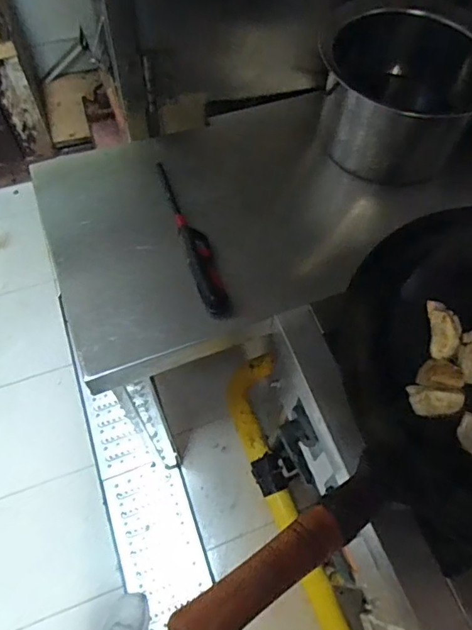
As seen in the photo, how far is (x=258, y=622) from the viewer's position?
118.5cm

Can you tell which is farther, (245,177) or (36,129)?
(36,129)

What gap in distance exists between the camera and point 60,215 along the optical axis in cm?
70.7

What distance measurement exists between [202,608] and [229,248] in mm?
562

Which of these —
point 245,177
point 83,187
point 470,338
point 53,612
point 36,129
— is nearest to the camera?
point 470,338

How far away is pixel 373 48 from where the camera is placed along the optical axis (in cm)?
77.4

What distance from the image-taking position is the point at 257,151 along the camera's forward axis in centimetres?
82.5

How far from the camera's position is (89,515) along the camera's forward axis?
128.4cm

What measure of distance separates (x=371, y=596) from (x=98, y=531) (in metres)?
0.759

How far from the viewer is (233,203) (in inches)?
32.11

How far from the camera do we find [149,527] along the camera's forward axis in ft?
4.179

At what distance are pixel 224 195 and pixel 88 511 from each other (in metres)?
0.915

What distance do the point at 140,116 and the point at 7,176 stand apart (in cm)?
101.5

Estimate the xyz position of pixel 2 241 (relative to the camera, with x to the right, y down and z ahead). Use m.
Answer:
(-0.777, -0.246, 1.670)

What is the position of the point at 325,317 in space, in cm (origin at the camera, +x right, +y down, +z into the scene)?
(11.8, 0.3, 65.4)

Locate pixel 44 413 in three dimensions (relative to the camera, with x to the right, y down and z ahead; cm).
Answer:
(-54.3, 27.7, 144.6)

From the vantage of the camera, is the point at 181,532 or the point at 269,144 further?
the point at 181,532

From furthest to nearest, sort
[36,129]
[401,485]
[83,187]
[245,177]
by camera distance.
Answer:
1. [36,129]
2. [245,177]
3. [83,187]
4. [401,485]

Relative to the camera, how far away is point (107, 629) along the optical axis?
44.06 inches

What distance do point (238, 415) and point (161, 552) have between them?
386 mm

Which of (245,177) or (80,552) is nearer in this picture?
(245,177)

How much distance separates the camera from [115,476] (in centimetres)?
131.8

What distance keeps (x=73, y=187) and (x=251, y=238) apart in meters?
0.298
